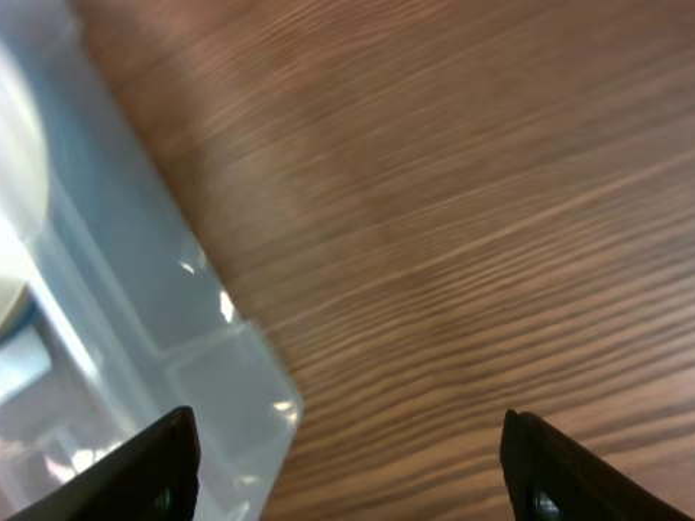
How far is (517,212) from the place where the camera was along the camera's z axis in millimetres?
245

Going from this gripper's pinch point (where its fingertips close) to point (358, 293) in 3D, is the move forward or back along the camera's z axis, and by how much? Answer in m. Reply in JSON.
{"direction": "forward", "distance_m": 0.176}

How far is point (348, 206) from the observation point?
0.868 feet

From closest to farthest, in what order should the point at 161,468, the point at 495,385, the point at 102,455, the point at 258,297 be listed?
1. the point at 161,468
2. the point at 495,385
3. the point at 258,297
4. the point at 102,455

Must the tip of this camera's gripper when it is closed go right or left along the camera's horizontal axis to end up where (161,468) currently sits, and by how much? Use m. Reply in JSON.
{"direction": "left", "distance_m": 0.033}

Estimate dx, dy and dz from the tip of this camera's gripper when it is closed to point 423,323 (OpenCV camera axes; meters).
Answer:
(0.040, 0.001, 0.170)

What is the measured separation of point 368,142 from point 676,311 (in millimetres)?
183

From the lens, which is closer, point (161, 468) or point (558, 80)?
point (161, 468)

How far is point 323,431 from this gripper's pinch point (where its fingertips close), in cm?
20.7

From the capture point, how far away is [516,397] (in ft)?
0.850

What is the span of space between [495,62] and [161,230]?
0.704 ft

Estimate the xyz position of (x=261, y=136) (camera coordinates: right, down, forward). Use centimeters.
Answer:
(-4.9, -7.1, 27.0)

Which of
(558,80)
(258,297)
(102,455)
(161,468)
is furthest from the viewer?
(102,455)

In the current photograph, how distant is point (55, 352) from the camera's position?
0.323 m

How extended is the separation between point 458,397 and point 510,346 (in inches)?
1.65

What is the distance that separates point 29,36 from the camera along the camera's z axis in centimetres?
28.3

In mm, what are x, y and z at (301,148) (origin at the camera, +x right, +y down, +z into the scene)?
(-25, -63, 266)

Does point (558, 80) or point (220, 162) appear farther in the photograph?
point (220, 162)

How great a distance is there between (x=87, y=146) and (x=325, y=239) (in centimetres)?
14.6

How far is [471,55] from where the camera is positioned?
0.238 m

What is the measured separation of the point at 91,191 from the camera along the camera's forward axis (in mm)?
262

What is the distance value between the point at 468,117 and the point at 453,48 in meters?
0.036

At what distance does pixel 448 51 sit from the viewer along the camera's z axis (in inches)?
9.47

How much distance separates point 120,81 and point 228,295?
144mm

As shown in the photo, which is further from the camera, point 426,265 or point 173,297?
point 173,297

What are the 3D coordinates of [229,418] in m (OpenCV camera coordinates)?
(-0.074, 0.100, 0.297)

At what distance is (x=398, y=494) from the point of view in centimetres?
28.4
